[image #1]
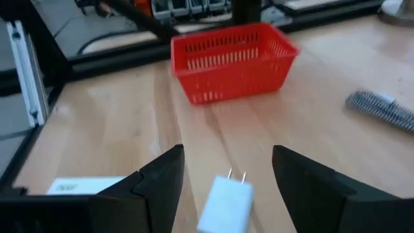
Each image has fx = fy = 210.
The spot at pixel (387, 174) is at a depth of 0.18 meters.
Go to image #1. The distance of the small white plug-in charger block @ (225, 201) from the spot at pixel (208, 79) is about 0.14 meters.
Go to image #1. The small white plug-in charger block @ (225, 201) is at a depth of 0.17 meters.
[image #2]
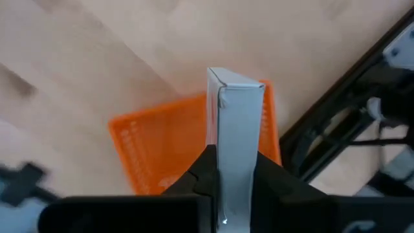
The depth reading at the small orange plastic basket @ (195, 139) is 0.26 meters.
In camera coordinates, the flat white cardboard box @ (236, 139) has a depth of 0.07 meters.
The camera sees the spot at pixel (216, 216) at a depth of 0.07 meters.
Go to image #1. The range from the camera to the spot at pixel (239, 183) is 0.18 meters.
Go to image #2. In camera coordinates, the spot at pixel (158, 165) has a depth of 0.26 meters.
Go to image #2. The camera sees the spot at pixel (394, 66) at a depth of 0.28 meters.
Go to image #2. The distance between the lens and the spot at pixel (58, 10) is 0.20 meters.
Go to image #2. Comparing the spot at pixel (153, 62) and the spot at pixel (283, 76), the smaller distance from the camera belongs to the spot at pixel (153, 62).
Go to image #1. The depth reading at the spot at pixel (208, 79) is 0.25 meters.
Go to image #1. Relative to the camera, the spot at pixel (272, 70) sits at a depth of 0.25 meters.
